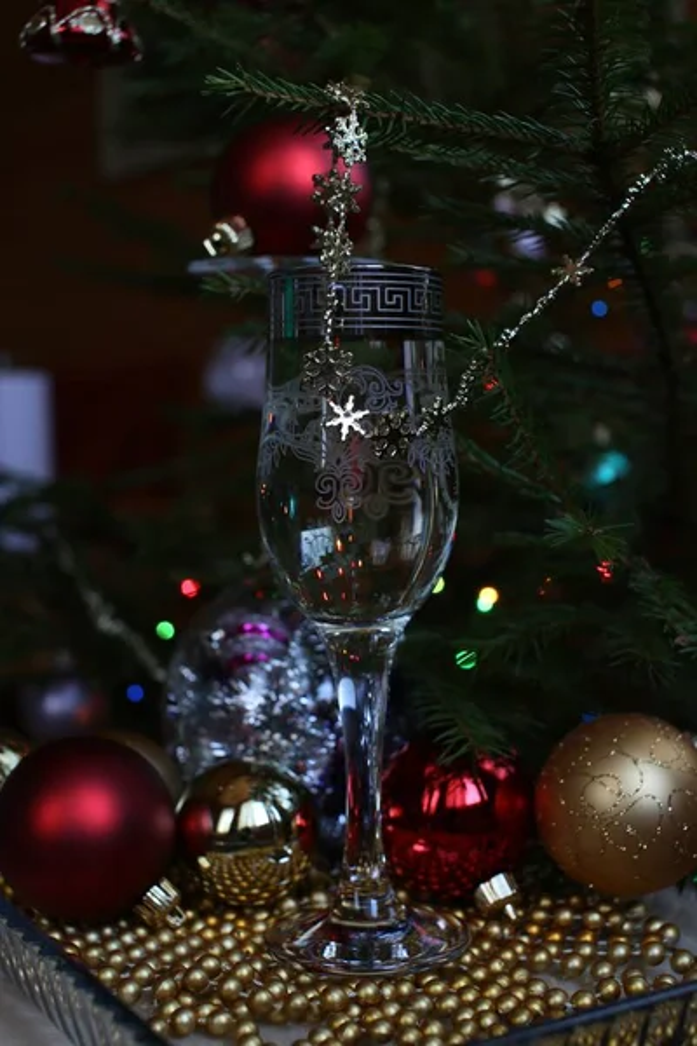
Question: How wide should I open the fingers to get around the christmas ornament at <251, 689>?
A) 7.8 cm
B) 3.8 cm
Answer: A

Question: Which is farther from the spot the photo was taken from, the glitter decoration at <335, 234> or the red bauble at <279, 187>?
A) the glitter decoration
B) the red bauble
Answer: B

Question: Which is closer to the camera if you compare the christmas tree branch at <387, 108> and the christmas ornament at <251, 689>?
A) the christmas tree branch
B) the christmas ornament
Answer: A

